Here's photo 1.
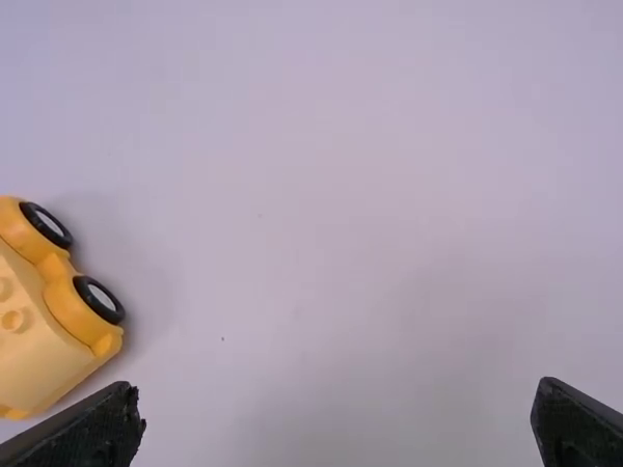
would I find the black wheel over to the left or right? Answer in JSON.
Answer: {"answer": "left"}
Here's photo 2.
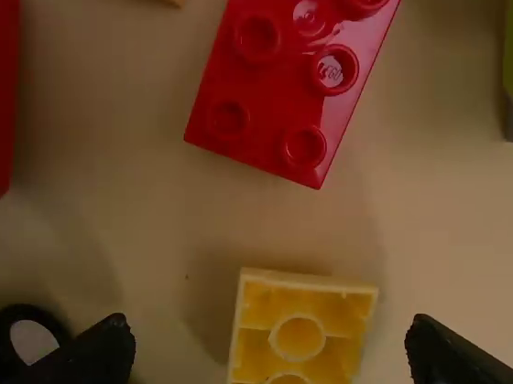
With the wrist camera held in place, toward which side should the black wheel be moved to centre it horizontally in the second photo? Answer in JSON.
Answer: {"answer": "right"}
